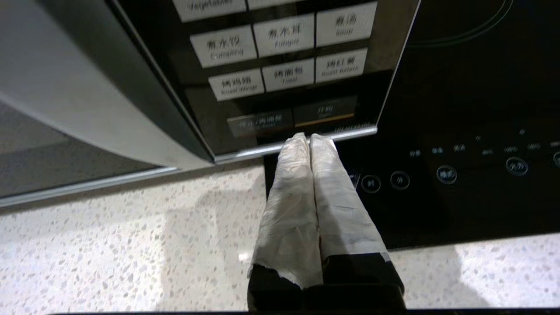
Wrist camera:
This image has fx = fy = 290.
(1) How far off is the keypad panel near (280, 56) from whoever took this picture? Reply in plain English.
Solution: I'd say 11.6 cm.
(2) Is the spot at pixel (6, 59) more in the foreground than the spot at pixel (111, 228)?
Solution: Yes
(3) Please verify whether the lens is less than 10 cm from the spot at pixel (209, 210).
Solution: No
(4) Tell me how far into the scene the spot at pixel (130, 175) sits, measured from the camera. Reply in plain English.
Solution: It's roughly 17.7 cm from the lens.
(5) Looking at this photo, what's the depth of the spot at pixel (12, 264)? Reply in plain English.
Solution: Its depth is about 19.8 cm.
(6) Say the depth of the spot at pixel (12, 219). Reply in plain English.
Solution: The camera is 21.4 cm from the spot at pixel (12, 219).
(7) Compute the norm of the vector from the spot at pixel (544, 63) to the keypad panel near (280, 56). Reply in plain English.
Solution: About 21.9 cm, straight-line.
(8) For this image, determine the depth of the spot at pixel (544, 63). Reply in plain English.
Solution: I'd estimate 21.0 cm.
